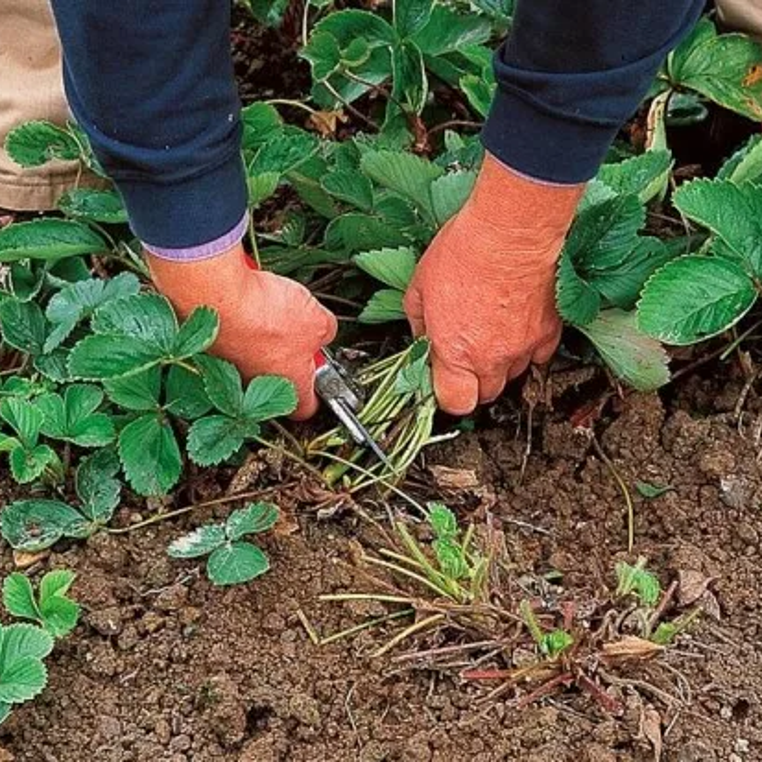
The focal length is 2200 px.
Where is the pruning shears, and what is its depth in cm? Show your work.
Location: (340, 395)
Endpoints: (248, 255), (386, 465)
Apparent size = sqrt((386 - 248)**2 + (465 - 255)**2) = 251 px
Actual size ~ 18.7 cm
Depth = focal length * actual size / apparent size = 2200 * 18.7 / 251 = 163.9 cm
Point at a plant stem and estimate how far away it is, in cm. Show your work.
Location: (189, 510)
Endpoints: (107, 532), (277, 488)
Apparent size = sqrt((277 - 107)**2 + (532 - 488)**2) = 176 px
Actual size ~ 12.8 cm
Depth = focal length * actual size / apparent size = 2200 * 12.8 / 176 = 160.0 cm
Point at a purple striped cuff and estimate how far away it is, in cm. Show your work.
Location: (203, 248)
Endpoints: (154, 255), (250, 224)
Apparent size = sqrt((250 - 154)**2 + (255 - 224)**2) = 101 px
Actual size ~ 6.8 cm
Depth = focal length * actual size / apparent size = 2200 * 6.8 / 101 = 148.1 cm
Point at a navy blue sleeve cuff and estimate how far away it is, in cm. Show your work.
Location: (187, 205)
Endpoints: (130, 218), (246, 194)
Apparent size = sqrt((246 - 130)**2 + (218 - 194)**2) = 118 px
Actual size ~ 7.8 cm
Depth = focal length * actual size / apparent size = 2200 * 7.8 / 118 = 145.4 cm
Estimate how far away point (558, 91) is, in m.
1.42
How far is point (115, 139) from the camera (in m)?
1.38
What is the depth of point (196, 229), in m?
1.47
